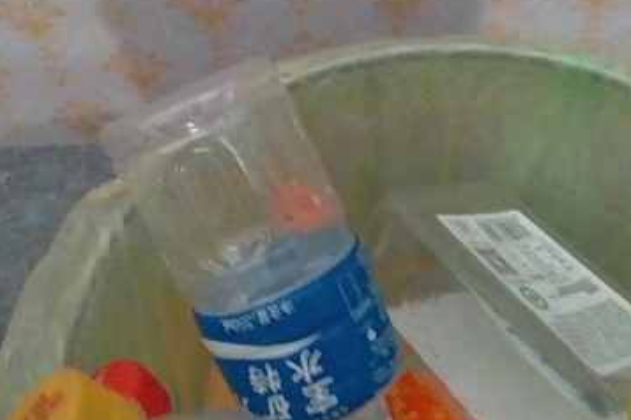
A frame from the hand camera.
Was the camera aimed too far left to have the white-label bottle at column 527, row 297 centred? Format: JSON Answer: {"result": "yes"}
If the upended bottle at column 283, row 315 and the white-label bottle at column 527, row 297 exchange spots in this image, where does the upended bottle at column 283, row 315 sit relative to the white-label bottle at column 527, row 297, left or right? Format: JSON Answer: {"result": "right"}
